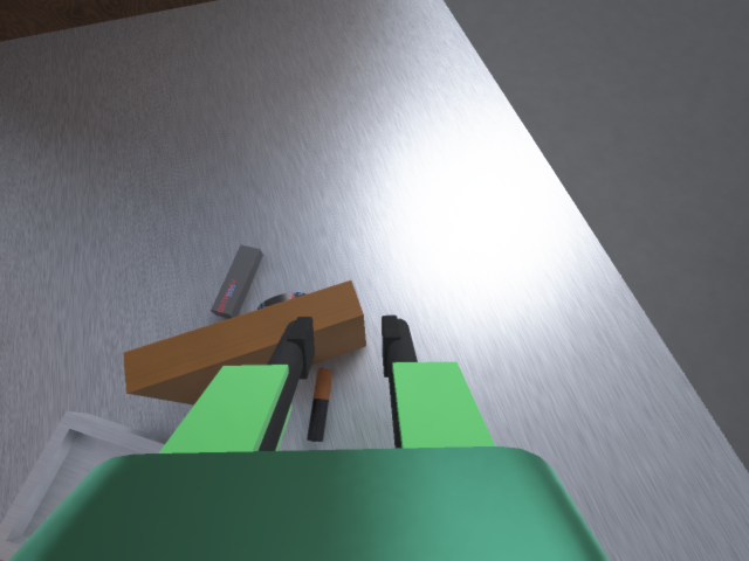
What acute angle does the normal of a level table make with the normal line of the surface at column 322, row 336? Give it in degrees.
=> Approximately 90°.
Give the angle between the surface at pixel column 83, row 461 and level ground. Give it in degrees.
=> Approximately 0°.
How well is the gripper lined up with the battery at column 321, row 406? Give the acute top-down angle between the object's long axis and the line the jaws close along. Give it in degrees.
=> Approximately 83°.
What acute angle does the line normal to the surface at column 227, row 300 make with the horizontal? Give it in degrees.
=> Approximately 90°.
